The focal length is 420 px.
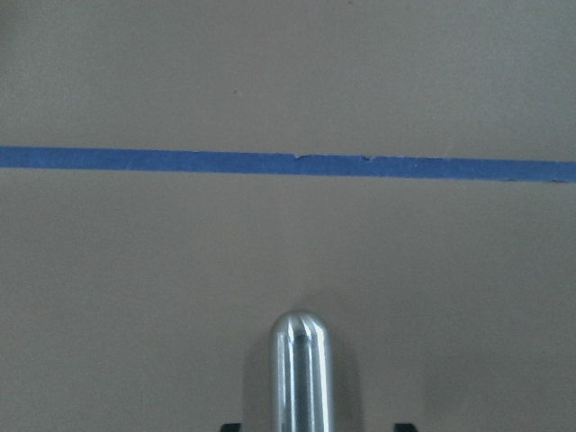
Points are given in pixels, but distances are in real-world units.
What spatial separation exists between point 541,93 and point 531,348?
0.387ft

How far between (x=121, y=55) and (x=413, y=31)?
13.9 cm

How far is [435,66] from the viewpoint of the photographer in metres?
0.198

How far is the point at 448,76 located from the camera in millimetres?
198

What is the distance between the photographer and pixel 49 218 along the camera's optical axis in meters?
0.183

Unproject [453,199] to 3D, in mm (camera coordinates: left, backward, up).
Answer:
(-74, -189, 9)

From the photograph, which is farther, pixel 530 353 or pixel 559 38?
pixel 559 38

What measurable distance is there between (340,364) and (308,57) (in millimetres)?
140

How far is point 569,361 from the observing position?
0.178 meters

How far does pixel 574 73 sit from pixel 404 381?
0.166 m

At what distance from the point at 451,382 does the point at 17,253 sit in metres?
0.194

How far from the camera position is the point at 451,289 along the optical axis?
182mm

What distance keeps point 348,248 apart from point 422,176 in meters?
0.047

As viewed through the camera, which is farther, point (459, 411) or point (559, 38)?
point (559, 38)

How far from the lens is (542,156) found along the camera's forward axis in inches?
7.60

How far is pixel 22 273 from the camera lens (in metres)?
0.179

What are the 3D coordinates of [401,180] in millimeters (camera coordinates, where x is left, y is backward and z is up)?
(-51, -189, 17)

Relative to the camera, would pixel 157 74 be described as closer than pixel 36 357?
No

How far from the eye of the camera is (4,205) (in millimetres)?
184

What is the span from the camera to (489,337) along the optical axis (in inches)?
7.05

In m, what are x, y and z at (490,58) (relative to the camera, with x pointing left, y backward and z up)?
(-0.096, -0.200, 0.077)
